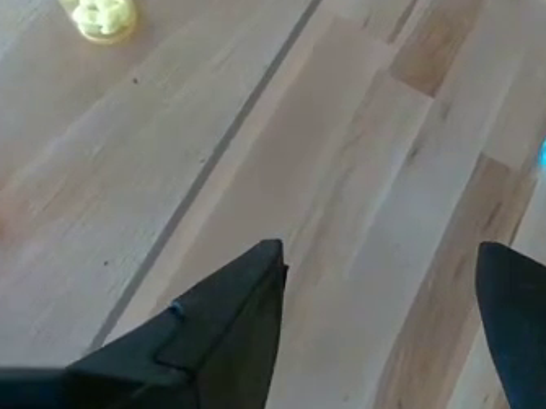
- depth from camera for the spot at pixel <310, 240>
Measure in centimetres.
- Somewhere near 33.0 centimetres.
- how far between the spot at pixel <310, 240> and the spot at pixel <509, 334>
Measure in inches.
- About 9.6 inches apart.
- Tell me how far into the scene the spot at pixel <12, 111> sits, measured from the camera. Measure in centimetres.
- 18.8 centimetres, roughly.
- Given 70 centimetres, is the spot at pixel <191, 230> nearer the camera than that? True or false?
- True.
